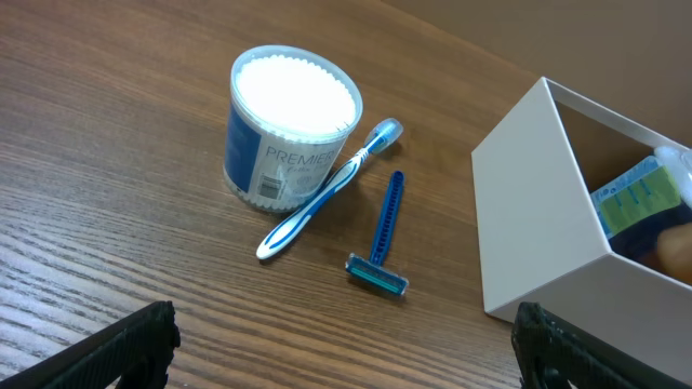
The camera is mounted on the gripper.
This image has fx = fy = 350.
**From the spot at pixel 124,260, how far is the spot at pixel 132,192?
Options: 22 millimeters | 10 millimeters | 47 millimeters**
47 millimeters

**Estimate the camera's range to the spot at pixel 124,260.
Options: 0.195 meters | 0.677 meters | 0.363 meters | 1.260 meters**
0.195 meters

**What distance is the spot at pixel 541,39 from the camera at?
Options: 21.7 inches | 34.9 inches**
21.7 inches

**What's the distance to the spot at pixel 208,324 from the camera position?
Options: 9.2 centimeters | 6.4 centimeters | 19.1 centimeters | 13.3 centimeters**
19.1 centimeters

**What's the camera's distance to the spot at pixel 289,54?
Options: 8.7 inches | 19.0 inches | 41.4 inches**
8.7 inches

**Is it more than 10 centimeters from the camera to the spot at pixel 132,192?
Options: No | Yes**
Yes

